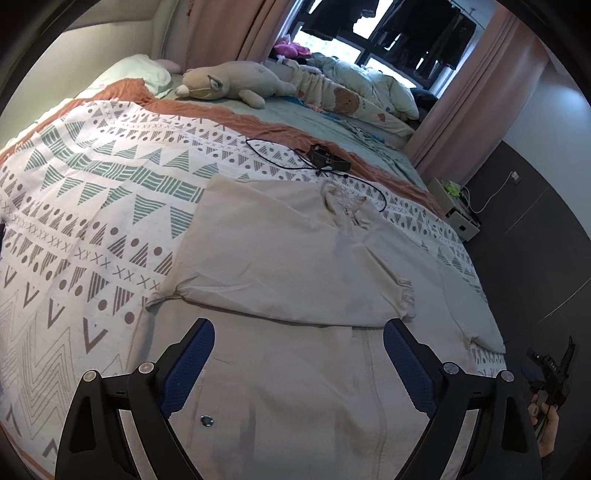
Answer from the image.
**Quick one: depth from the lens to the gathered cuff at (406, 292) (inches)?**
around 17.6 in

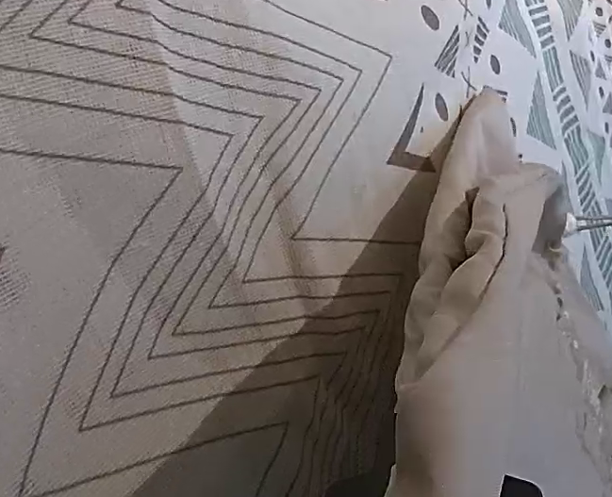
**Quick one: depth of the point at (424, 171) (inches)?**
around 9.8 in

